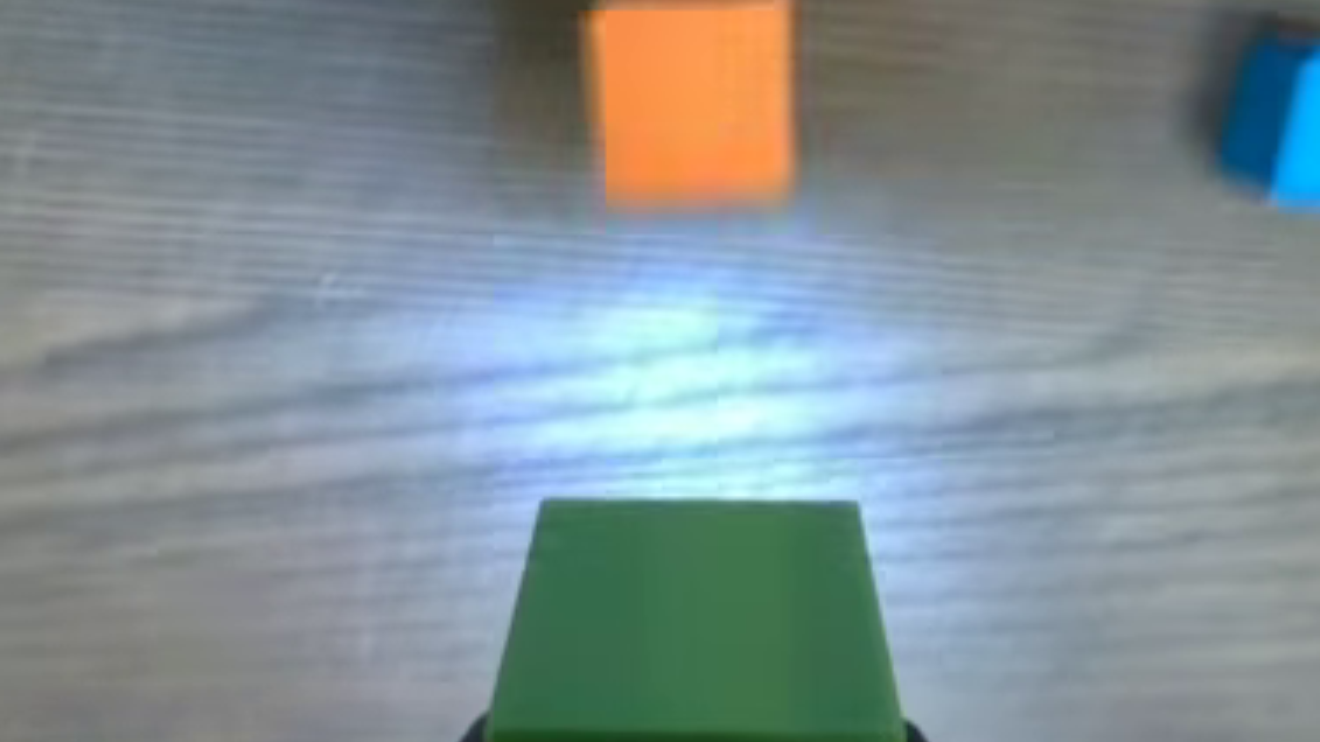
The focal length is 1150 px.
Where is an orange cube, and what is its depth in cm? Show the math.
Location: (691, 43)
Edges: (594, 98), (790, 92)
Apparent size = sqrt((790 - 594)**2 + (98 - 92)**2) = 196 px
Physical size ~ 3.0 cm
Depth = focal length * physical size / apparent size = 1150 * 3.0 / 196 = 17.6 cm
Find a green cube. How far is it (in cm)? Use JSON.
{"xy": [698, 726], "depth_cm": 7.4}
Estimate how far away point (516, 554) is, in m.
0.261
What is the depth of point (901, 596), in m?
0.266
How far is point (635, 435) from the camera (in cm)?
25.2
